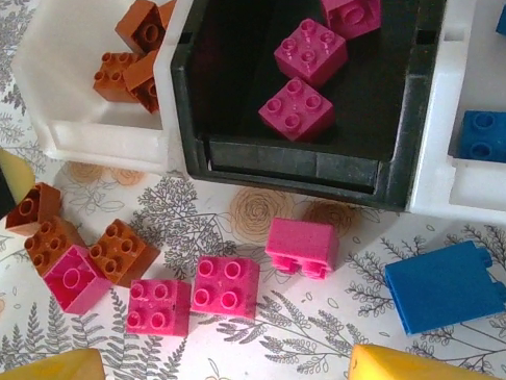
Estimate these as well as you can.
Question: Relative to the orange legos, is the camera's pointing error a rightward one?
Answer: yes

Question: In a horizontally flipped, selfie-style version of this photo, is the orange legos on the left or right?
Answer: right

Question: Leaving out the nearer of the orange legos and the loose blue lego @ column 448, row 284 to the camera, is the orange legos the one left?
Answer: yes

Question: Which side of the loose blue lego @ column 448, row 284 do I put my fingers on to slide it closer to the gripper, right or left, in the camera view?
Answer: right

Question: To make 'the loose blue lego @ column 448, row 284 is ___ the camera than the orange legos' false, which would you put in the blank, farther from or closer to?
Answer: farther from

